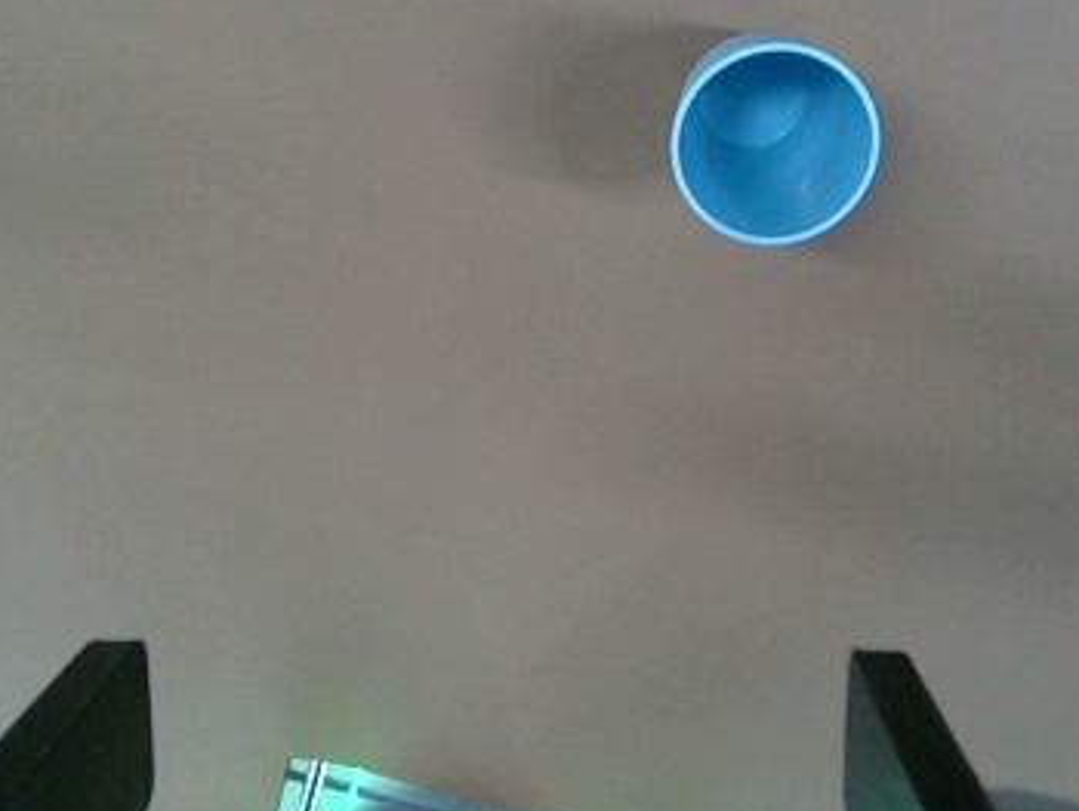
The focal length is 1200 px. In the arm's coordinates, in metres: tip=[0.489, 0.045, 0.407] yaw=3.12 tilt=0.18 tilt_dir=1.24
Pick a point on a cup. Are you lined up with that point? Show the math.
Cup: pixel (775, 143)
Spot straight below the gripper: (601, 119)
Gap right in the image: about 0.080 m
Gap up in the image: about -0.011 m
Image right, in the arm's axes = (cos(yaw), sin(yaw)) = (cos(3.12), sin(3.12)) = (-1.000, 0.022)
Image up, in the arm's axes = (-sin(yaw), cos(yaw)) = (-0.022, -1.000)
Move = gap right * image right + gap up * image up = 0.080 * (-1.000, 0.022) + (-0.011) * (-0.022, -1.000) = (-0.080, 0.013) m
Goal = tip + move = (0.489, 0.045) + (-0.080, 0.013) = (0.409, 0.058) m
Distance to move = sqrt((-0.080)^2 + 0.013^2) = 0.081 m
Lined up (within 0.02 m)? 0.081 >= 0.02, so no
